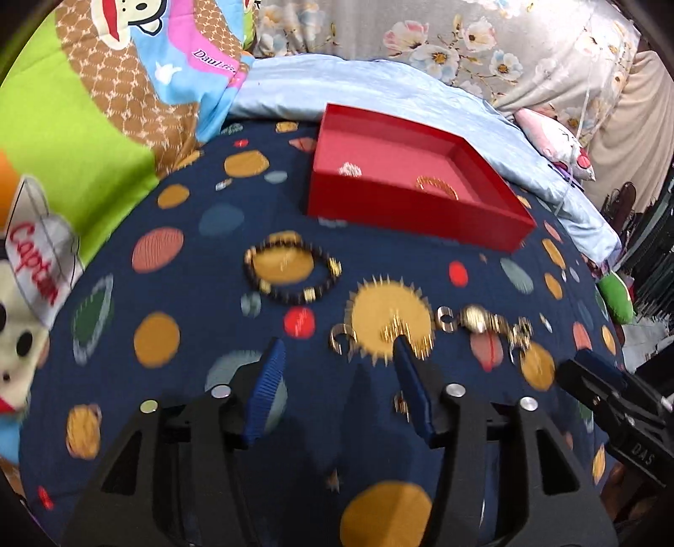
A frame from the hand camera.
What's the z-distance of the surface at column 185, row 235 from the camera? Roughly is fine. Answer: About 19 centimetres from the camera.
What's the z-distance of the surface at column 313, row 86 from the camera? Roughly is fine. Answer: About 44 centimetres from the camera.
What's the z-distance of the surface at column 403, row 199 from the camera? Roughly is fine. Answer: About 21 centimetres from the camera.
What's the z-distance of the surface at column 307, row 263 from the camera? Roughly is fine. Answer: About 19 centimetres from the camera.
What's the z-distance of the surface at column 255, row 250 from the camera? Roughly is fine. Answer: About 19 centimetres from the camera.
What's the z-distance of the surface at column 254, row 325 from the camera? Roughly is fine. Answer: About 15 centimetres from the camera.
